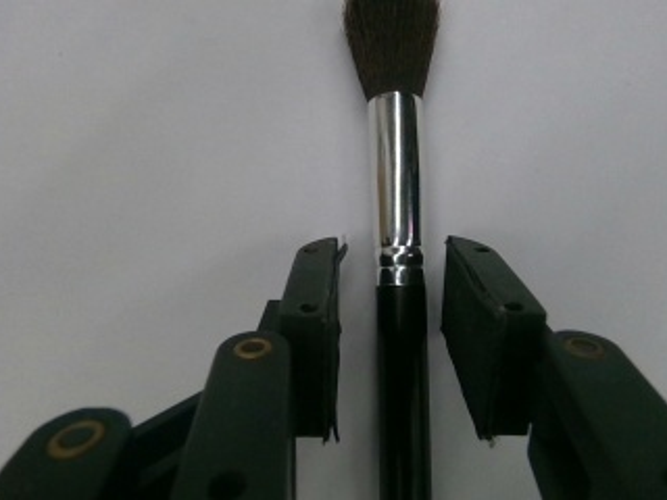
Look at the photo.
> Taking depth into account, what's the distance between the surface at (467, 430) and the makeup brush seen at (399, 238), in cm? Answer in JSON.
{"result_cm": 5.1}
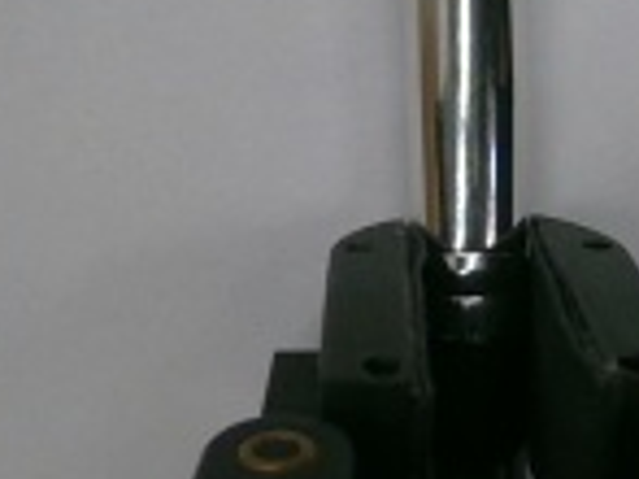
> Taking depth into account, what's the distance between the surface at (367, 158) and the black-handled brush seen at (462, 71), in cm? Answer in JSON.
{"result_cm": 2.2}
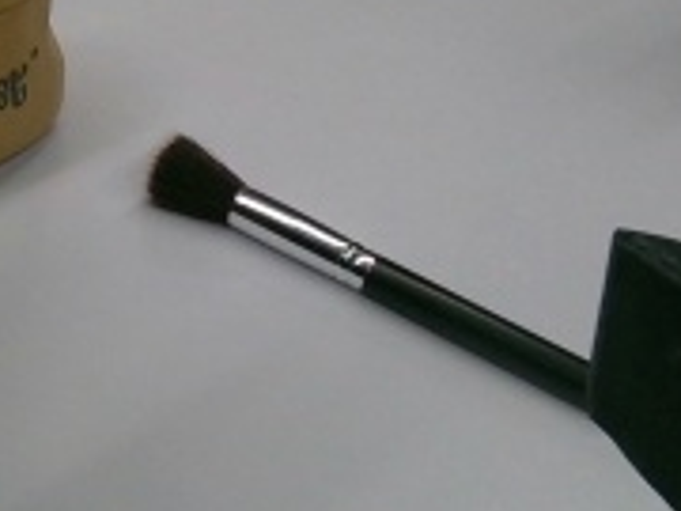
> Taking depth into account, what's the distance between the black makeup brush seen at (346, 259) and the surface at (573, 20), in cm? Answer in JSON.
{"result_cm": 19.3}
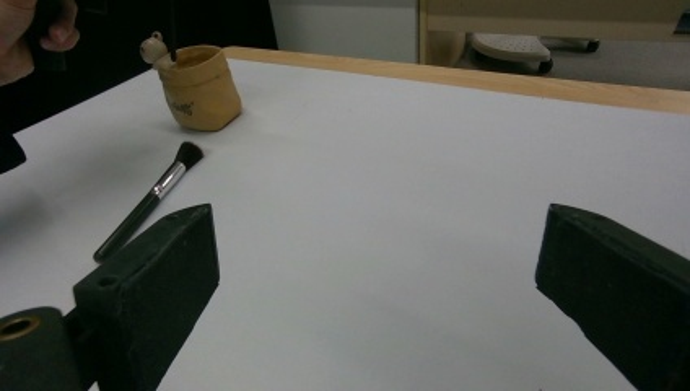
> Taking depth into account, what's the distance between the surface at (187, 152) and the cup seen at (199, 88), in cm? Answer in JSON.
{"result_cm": 7.3}
